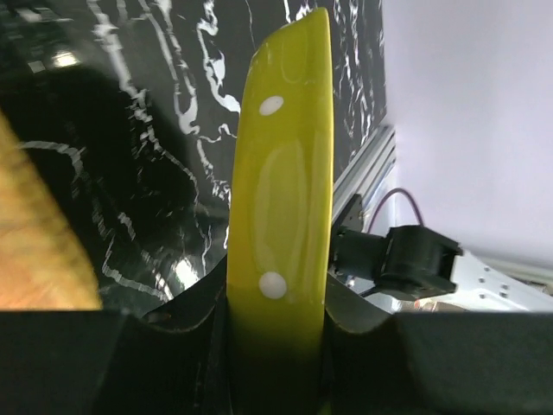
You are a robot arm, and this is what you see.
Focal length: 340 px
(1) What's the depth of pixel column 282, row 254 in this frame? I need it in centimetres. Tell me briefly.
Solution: The range from the camera to pixel column 282, row 254 is 7.8 cm.
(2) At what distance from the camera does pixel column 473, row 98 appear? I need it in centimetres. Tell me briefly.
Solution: In this image, the depth of pixel column 473, row 98 is roughly 55.6 cm.
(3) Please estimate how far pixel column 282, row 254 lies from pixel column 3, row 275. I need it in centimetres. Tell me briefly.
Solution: Pixel column 282, row 254 and pixel column 3, row 275 are 13.3 cm apart.
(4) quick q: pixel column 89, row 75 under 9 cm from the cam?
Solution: No.
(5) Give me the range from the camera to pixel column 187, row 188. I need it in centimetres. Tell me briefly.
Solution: In camera coordinates, pixel column 187, row 188 has a depth of 24.5 cm.
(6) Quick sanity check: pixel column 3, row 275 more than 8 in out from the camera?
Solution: No.
